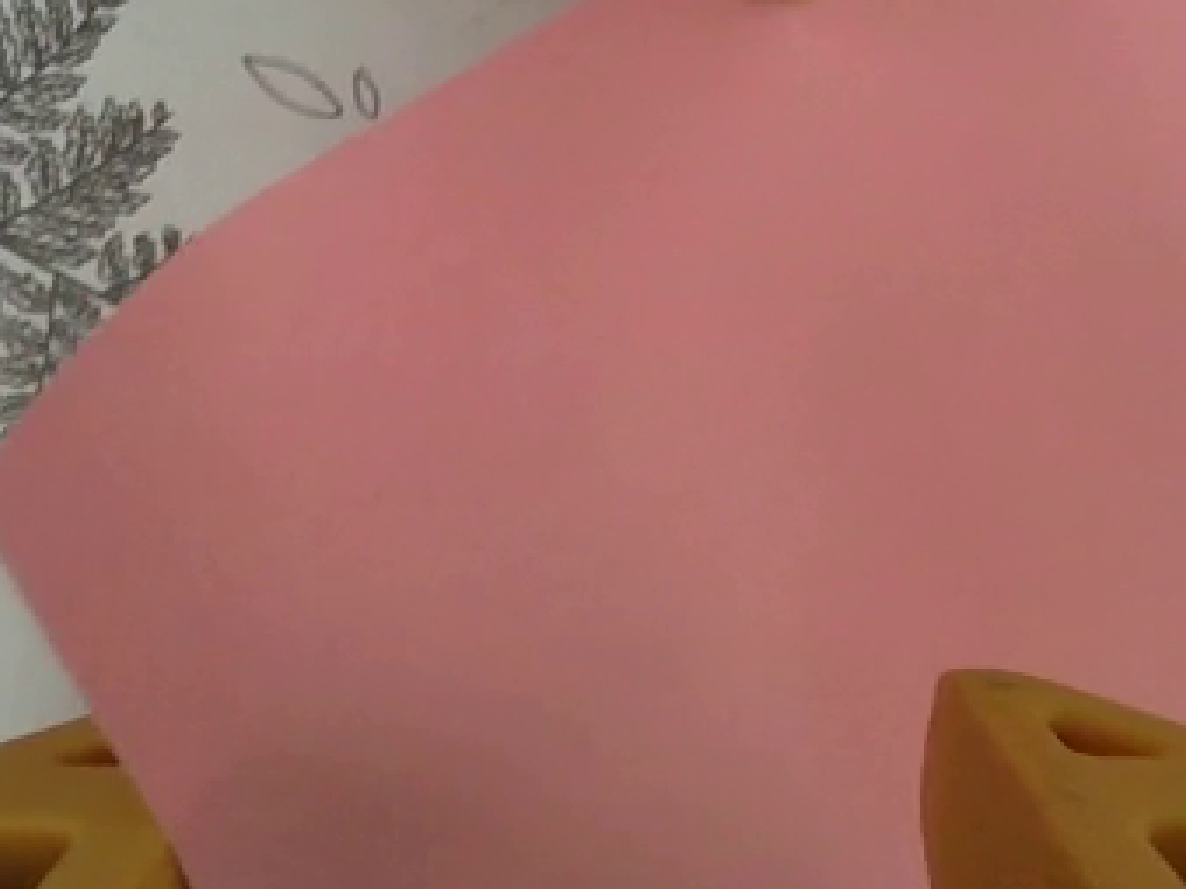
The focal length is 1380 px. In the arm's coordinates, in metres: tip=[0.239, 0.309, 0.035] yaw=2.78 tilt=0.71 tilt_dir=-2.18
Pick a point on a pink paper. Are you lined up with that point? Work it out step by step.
Pink paper: at (1149, 295)
Spot straight below the gripper: (574, 724)
Gap right in the picture ≈ 0.057 m
Gap up in the picture ≈ 0.036 m
Picture right, in the arm's axes = (cos(yaw), sin(yaw)) = (cos(2.78), sin(2.78)) = (-0.935, 0.354)
Picture up, in the arm's axes = (-sin(yaw), cos(yaw)) = (-0.354, -0.935)
Move = gap right × picture right + gap up × picture up = 0.057 × (-0.935, 0.354) + 0.036 × (-0.354, -0.935) = (-0.066, -0.013) m
Target = tip + move = (0.239, 0.309) + (-0.066, -0.013) = (0.173, 0.296) m
Distance to move = √((-0.066)² + (-0.013)²) = 0.067 m
Lined up (within 0.02 m)? 0.067 ≥ 0.02, so no
